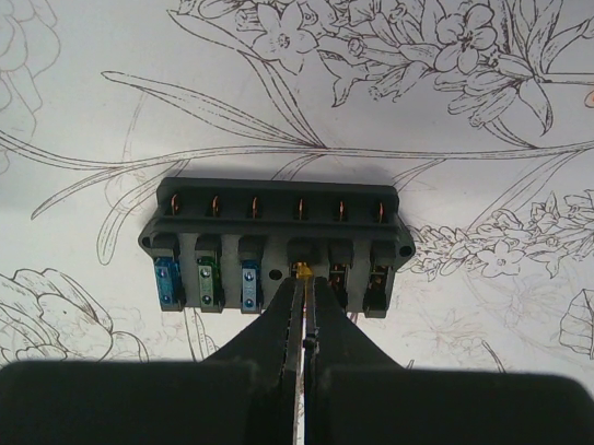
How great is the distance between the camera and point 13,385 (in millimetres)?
33

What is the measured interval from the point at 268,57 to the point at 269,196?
1.96 inches

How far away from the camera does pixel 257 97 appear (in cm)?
15.7

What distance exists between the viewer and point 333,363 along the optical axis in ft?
0.250

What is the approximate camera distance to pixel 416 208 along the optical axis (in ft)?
0.581

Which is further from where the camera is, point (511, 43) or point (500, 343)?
point (500, 343)

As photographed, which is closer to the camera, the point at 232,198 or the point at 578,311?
the point at 232,198

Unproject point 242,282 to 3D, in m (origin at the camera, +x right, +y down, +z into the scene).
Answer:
(-0.020, 0.022, 0.158)

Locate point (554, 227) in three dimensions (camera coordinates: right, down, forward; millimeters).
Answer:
(111, 2, 181)

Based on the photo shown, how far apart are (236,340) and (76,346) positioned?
0.168m

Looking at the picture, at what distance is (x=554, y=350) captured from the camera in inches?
8.52

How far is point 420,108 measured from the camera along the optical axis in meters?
0.157

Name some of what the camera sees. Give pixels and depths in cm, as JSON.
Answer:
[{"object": "fuse box", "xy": [276, 245], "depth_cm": 15.8}]

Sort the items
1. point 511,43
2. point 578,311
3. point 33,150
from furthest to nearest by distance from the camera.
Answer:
point 578,311 > point 33,150 > point 511,43

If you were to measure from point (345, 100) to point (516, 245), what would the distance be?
0.100 metres

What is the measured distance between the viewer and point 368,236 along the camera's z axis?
15.6 cm

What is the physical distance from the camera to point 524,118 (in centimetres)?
15.8

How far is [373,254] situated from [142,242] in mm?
93
